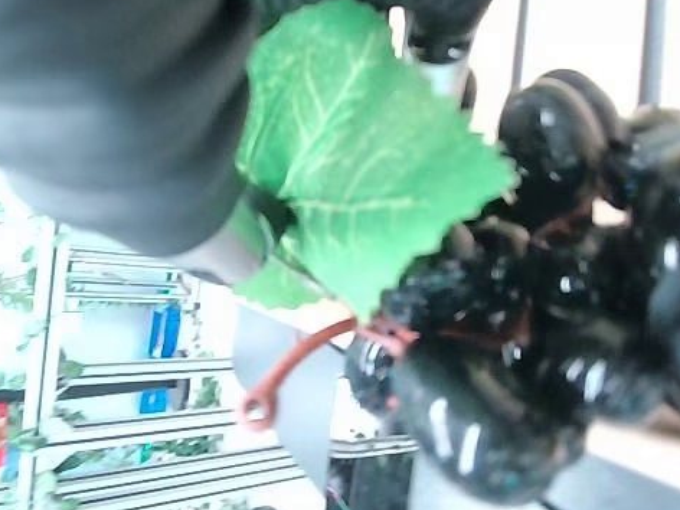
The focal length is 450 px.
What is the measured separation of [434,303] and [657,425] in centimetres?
6.7

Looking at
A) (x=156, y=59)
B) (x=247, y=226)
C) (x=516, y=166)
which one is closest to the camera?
(x=156, y=59)

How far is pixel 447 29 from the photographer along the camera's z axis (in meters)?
0.102

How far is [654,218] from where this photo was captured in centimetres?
10.3

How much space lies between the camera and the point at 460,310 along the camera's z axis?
108 mm

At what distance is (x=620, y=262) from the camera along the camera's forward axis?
0.106 metres

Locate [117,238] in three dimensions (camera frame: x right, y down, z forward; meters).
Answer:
(-0.036, -0.003, 0.070)

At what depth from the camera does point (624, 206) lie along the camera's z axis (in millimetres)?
113

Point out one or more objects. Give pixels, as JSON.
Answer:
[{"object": "green leaf", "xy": [365, 154]}]

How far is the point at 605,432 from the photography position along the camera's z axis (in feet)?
0.414

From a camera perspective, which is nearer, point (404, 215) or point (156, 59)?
point (156, 59)

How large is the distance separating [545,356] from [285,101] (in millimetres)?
80

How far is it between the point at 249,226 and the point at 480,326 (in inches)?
2.27

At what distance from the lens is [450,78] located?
0.117 m

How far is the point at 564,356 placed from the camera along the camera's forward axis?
0.103 metres

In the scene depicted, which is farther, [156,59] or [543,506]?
[543,506]

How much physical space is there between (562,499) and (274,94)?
0.285 m

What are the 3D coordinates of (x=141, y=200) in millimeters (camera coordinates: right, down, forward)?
(-28, -8, 62)
